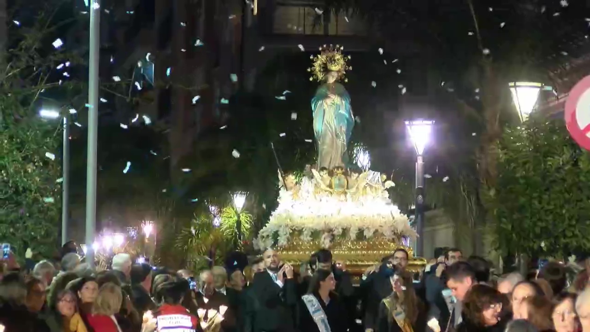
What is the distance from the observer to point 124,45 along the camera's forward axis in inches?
1991

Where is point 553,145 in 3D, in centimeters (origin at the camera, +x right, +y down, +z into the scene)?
(263, -21, 1123)

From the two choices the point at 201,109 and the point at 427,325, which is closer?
the point at 427,325

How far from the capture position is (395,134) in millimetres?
31453

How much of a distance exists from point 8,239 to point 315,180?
20.2 ft

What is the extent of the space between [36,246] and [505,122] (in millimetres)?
10756

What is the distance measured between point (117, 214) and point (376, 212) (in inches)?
794

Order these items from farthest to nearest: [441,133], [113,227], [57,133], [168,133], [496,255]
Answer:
[168,133], [113,227], [441,133], [496,255], [57,133]

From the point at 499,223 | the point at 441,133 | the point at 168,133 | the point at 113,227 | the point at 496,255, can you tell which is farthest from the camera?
the point at 168,133

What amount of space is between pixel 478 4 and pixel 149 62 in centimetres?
2657

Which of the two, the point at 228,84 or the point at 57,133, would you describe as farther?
the point at 228,84

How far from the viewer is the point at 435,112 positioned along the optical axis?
2781 centimetres

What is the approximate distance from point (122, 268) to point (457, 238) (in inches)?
797

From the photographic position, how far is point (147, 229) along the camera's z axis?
38688mm

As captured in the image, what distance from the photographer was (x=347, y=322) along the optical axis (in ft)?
37.5

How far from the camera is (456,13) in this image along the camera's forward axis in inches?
964

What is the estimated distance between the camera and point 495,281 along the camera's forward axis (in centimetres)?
1118

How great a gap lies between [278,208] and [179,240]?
590 inches

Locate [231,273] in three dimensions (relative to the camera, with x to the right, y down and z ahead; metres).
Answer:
(-0.74, 1.26, 12.95)

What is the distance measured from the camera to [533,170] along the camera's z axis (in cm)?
1144

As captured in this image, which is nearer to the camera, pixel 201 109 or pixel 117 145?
pixel 117 145

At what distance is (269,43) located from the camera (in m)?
49.1

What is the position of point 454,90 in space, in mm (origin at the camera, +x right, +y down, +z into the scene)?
(3863, -1834, 26688)
